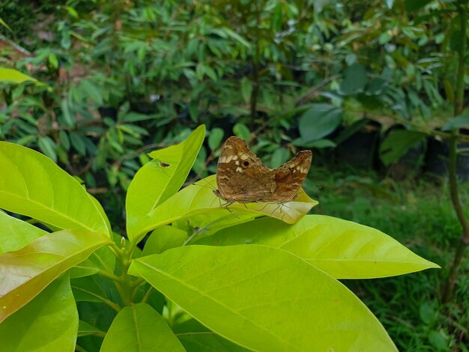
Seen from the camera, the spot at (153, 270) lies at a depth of 25.5cm.
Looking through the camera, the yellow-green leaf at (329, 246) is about 27.8cm away.
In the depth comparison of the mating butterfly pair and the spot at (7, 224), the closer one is the spot at (7, 224).
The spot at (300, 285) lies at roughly 23.3cm from the camera.
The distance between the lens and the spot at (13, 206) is 26.7cm.
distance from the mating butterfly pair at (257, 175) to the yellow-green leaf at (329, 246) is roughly 6.1cm
